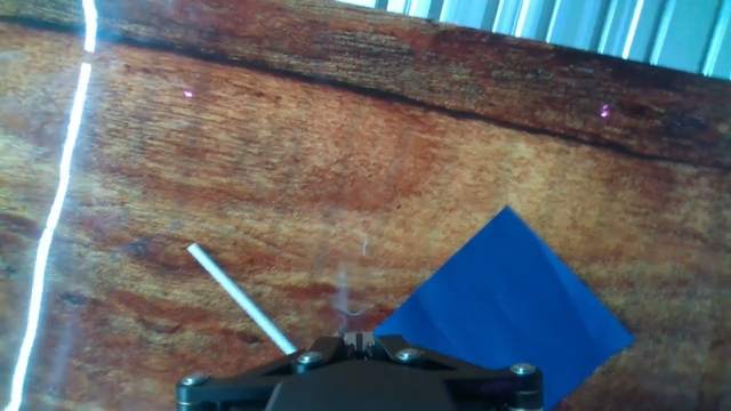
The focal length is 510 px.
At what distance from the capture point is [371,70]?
15.40 inches

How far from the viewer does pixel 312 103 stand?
1.300 feet

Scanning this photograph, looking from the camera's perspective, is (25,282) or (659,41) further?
(25,282)

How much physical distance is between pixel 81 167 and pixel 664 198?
0.45m

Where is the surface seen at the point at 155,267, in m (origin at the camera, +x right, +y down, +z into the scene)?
(-0.172, 0.054, 0.417)

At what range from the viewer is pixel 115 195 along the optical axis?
1.352ft

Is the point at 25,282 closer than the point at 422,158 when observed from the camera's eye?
No

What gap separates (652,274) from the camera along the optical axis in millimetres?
393

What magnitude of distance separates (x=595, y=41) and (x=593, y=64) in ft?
0.06

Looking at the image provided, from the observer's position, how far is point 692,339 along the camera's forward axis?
0.40 metres

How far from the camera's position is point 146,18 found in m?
0.40

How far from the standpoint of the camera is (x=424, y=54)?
387mm

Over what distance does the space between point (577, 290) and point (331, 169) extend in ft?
0.69

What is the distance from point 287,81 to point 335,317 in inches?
7.44

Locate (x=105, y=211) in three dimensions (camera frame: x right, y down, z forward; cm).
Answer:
(-21.0, 0.9, 41.4)

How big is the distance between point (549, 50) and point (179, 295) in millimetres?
343

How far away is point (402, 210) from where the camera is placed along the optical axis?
0.40 metres

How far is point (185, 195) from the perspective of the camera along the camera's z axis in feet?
1.34

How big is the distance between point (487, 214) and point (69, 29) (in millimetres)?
353

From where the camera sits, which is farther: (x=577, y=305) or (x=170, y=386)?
(x=170, y=386)

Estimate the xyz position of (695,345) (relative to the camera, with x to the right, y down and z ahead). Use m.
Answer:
(0.249, 0.111, 0.396)
